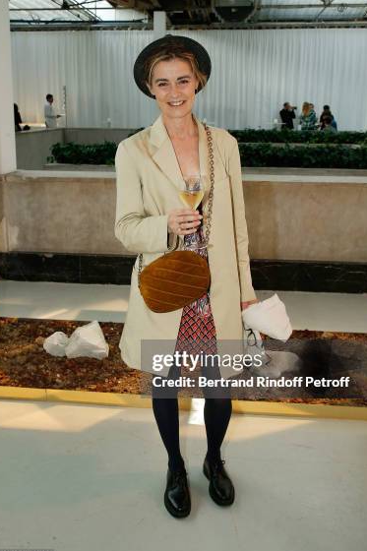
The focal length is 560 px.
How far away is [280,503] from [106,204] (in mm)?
3491

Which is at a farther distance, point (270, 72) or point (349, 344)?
point (270, 72)

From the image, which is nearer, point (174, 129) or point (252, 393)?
point (174, 129)

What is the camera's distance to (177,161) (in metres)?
1.87

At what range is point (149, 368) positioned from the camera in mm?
1931

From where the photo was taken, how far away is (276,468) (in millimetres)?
2371

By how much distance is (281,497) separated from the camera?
2180 millimetres

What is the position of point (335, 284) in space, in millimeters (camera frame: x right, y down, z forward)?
(1349, 83, 4942)

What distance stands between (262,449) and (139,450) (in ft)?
1.82

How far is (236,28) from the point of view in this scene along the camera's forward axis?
1867cm

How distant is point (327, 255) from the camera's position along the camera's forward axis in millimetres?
4979

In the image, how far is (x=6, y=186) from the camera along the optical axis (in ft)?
16.9

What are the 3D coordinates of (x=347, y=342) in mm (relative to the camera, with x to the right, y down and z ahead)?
(1119, 459, 3784)

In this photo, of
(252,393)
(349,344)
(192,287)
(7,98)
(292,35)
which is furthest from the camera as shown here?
(292,35)

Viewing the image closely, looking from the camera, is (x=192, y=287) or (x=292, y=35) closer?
(x=192, y=287)

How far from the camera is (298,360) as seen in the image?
3.43 m

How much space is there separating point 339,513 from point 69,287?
3468 mm

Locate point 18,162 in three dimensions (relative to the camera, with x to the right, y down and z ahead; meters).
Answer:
(-2.95, -2.01, 9.92)

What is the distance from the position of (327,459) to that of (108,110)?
19236 millimetres

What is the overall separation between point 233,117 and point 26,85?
7.65 m

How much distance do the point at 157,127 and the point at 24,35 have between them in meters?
20.2

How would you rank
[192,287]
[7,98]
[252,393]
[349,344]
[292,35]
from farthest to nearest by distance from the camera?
[292,35] > [7,98] > [349,344] > [252,393] > [192,287]

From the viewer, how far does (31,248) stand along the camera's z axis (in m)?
5.25
